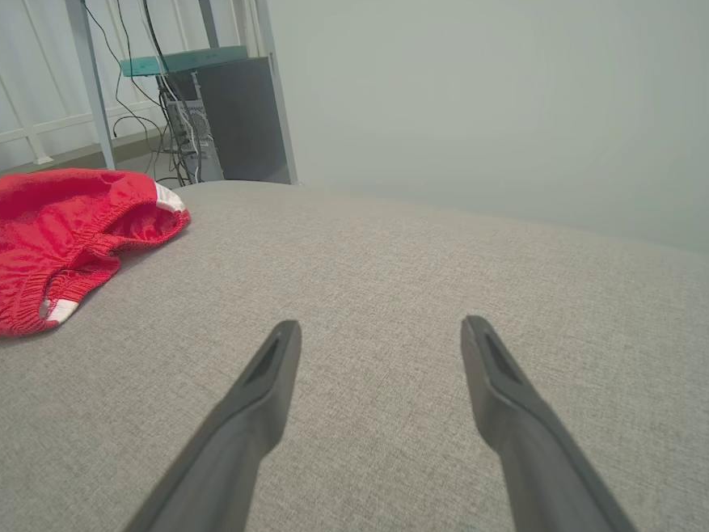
3D distance between point (14,122) and the garment located at (40,242) (centimetres) ... 171.3
nearest pick (the garment located at (40,242), the pale wall located at (546,93)) ... garment
how much farther point (605,113) is than point (658,296) (centimetres) ... 26.6
depth of point (521,134) (centimetres) ... 58.7
camera range to point (432,409) (centimetres) ... 19.1
camera depth of point (605,359) (centimetres) ... 20.5
